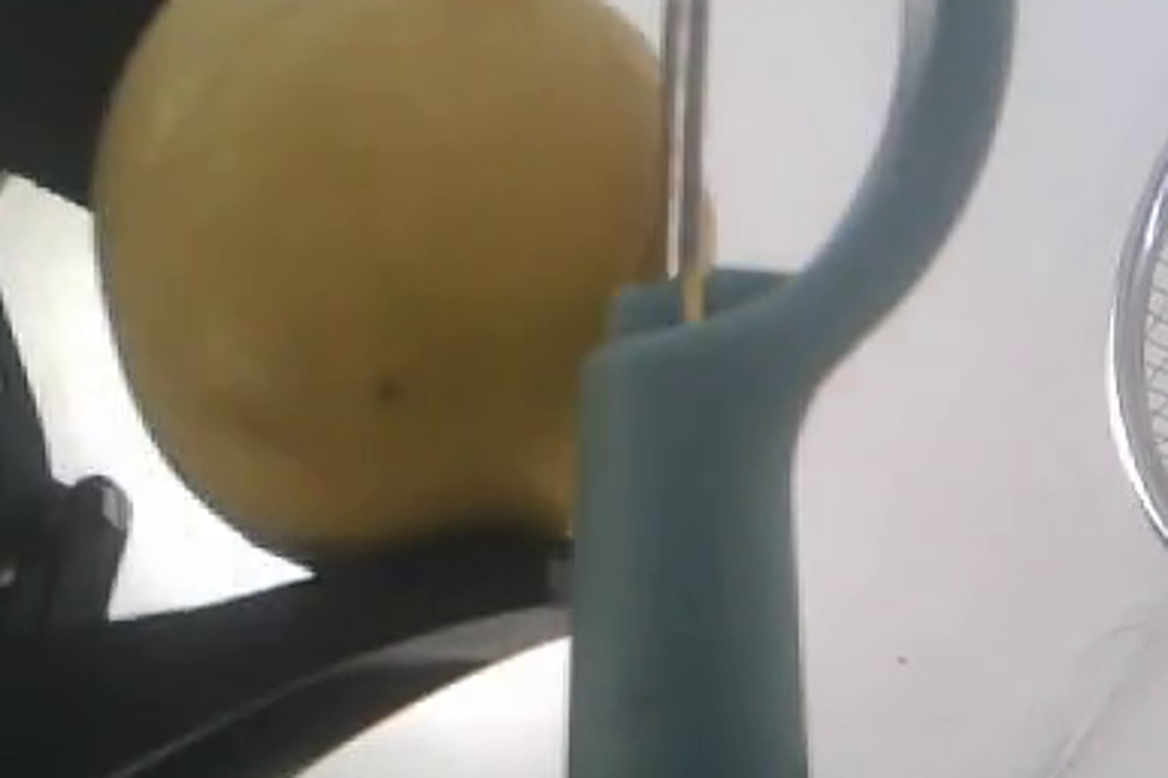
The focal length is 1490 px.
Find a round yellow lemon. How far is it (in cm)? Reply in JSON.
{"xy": [382, 149], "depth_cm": 11.9}
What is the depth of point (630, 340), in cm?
11.8
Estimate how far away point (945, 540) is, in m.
0.399
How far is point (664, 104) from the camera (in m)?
0.132
